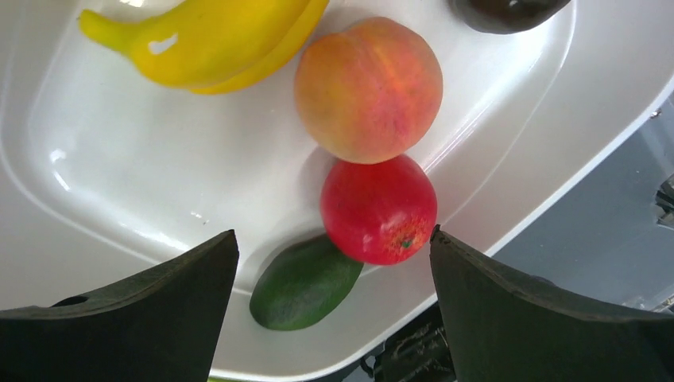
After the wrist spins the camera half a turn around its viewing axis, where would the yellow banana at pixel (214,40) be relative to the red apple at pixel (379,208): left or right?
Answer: right
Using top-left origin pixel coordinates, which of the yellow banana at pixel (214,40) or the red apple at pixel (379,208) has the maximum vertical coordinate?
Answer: the red apple
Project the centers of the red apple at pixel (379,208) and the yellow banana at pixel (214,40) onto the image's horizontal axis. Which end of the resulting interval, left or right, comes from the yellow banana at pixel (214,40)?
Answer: left
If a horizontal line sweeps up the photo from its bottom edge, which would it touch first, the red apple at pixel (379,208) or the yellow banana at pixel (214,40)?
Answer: the red apple
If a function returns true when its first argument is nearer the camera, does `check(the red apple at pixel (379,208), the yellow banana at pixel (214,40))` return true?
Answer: no
